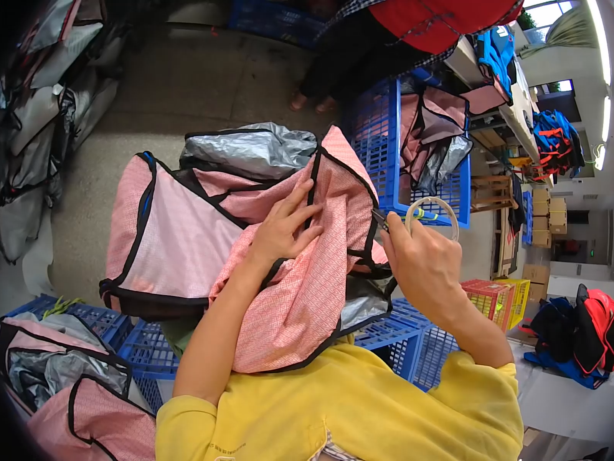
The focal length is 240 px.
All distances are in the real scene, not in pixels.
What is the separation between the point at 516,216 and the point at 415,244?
10.228 ft

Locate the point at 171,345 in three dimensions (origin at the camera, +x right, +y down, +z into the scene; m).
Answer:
(-0.275, 0.228, 0.371)

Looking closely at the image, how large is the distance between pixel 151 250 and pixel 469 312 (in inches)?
17.21

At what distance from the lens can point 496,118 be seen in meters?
1.428

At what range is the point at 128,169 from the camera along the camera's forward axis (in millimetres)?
336

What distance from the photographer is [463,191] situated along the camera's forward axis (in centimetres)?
104.9

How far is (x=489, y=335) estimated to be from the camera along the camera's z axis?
0.230m

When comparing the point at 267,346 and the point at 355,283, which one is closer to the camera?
the point at 267,346

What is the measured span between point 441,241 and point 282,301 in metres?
0.223

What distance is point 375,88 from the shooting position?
0.981 metres

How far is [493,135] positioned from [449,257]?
2.170 meters

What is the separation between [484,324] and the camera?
0.758ft

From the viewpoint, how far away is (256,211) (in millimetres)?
451

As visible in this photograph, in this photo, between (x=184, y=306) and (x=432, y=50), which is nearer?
(x=184, y=306)

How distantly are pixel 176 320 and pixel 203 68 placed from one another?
1.210 meters

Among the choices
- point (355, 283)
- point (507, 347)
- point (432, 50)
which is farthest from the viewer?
point (432, 50)

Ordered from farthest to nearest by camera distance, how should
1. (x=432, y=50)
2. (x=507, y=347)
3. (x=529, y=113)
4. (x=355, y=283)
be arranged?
(x=529, y=113)
(x=432, y=50)
(x=355, y=283)
(x=507, y=347)

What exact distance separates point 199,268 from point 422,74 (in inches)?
52.76

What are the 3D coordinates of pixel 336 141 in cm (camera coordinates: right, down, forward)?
(5.5, -17.0, 42.8)

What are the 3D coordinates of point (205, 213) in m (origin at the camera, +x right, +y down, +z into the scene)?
(-0.201, -0.033, 0.432)

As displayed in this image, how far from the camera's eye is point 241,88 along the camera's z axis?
3.393ft

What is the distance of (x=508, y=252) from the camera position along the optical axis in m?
2.026

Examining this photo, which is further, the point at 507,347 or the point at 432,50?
the point at 432,50
